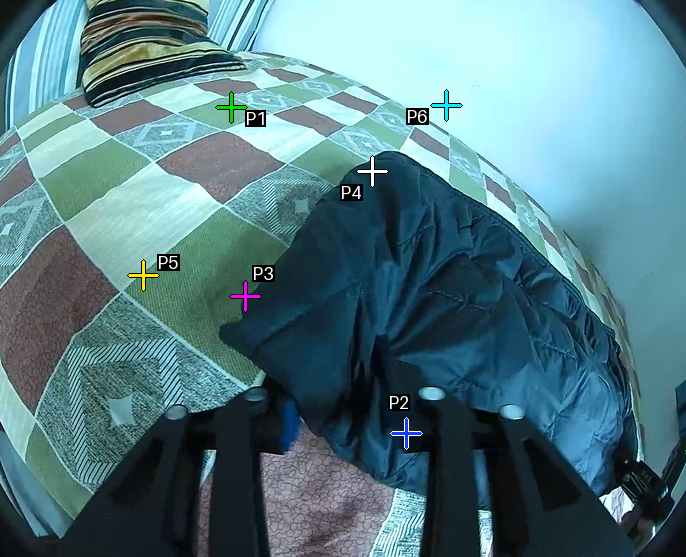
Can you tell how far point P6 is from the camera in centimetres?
60.6 cm
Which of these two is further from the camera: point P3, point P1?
point P1
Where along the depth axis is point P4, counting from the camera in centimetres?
19.7 cm
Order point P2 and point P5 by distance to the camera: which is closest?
point P2
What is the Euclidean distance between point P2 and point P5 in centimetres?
17.3 cm
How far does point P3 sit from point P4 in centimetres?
13.2 cm
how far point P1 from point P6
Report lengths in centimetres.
58.0 cm
